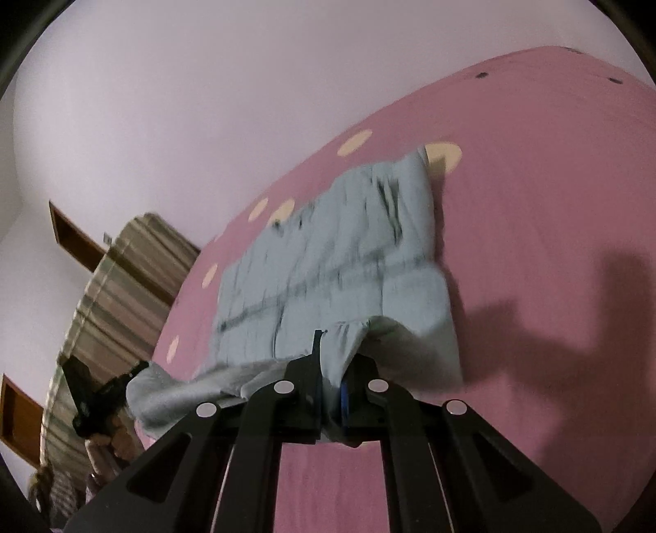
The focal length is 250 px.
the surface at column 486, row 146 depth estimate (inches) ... 10.0
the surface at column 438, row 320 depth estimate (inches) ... 6.9
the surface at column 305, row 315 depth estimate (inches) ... 11.6
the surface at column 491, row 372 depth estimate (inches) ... 5.3
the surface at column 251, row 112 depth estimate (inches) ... 26.8
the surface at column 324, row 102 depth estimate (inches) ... 25.3
